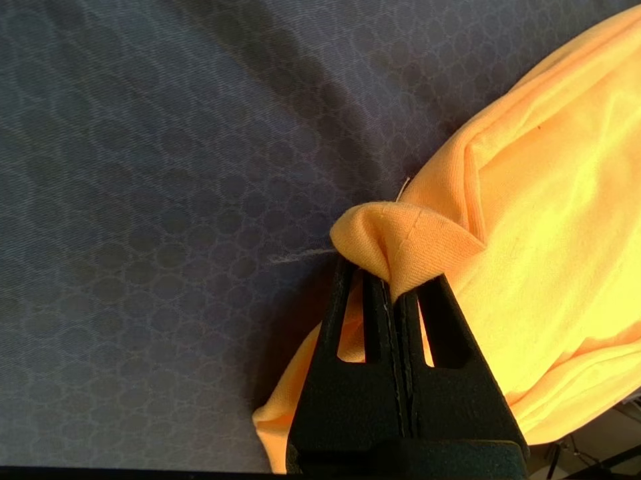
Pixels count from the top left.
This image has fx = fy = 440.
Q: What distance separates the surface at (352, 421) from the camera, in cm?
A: 7.4 cm
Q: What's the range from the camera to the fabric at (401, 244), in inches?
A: 4.0 in
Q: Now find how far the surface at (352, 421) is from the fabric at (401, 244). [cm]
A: 4.3 cm
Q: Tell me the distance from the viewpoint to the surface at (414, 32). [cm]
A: 12.0 cm
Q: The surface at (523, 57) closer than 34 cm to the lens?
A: yes
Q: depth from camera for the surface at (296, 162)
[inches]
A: 4.5 in
